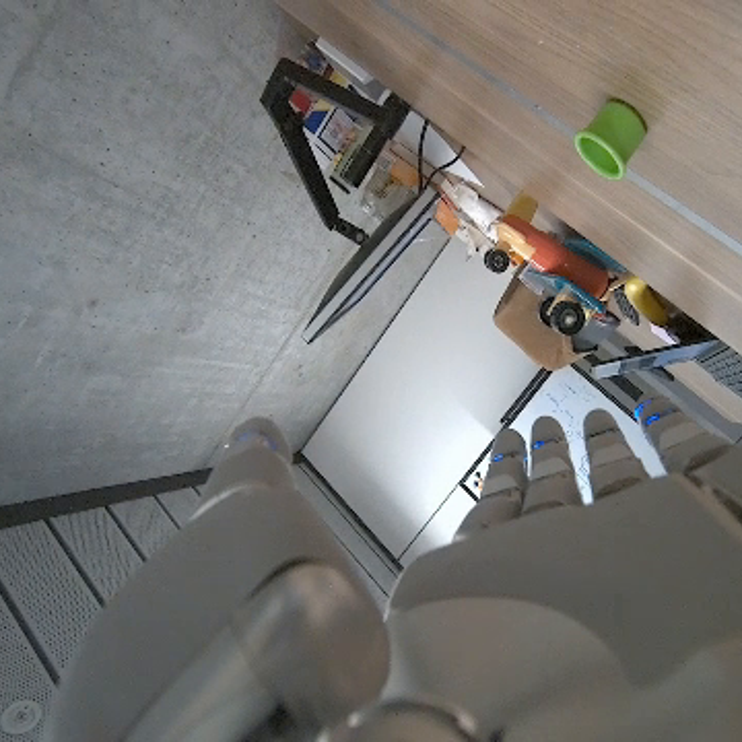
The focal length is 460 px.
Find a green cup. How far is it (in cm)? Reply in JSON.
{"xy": [609, 141], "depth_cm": 35.0}
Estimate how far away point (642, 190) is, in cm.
44.6
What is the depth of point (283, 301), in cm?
189.7
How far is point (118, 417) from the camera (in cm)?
159.5
